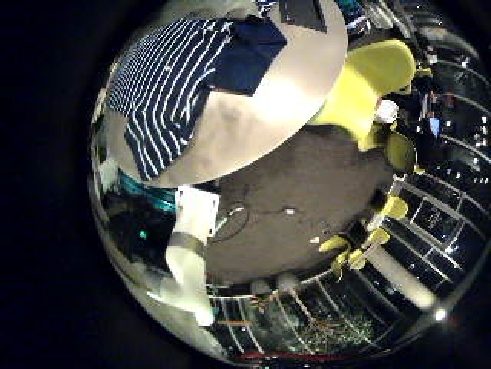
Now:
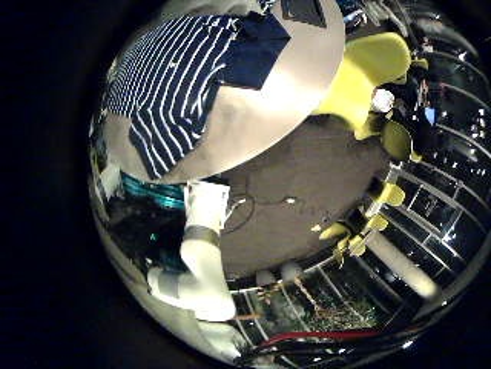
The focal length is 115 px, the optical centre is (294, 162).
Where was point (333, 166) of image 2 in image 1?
[335, 178]
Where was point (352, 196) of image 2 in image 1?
[353, 208]
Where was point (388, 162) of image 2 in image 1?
[392, 174]
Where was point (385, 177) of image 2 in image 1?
[388, 190]
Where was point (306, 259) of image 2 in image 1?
[303, 270]
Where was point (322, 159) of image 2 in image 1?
[324, 170]
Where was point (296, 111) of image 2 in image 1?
[291, 120]
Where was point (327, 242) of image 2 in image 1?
[327, 254]
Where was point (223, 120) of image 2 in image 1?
[212, 127]
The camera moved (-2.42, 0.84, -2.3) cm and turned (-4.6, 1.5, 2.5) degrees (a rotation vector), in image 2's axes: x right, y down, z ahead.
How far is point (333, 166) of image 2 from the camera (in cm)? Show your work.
In image 1: (335, 178)
Lens distortion: small
Without the rotation = (335, 178) rotated by (4.6, -1.5, -2.5) degrees = (332, 167)
Disparity in x = 332 - 333 = -1 px, too small to triangulate
Estimated depth ~ 151.3 cm
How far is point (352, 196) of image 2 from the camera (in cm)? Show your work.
In image 1: (353, 208)
Lens distortion: too large to triangulate
Estimated depth ~ 208.0 cm
